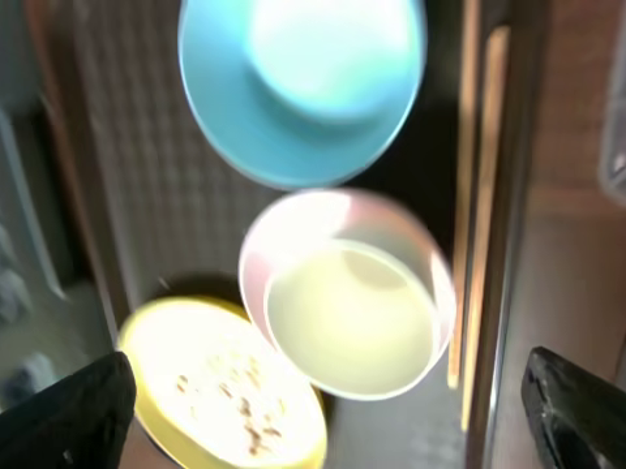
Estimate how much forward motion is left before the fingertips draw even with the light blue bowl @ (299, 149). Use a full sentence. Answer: Looking down the gripper's axis, the fingertips are behind the light blue bowl @ (299, 149) by 16 centimetres.
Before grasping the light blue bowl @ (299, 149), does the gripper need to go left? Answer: yes
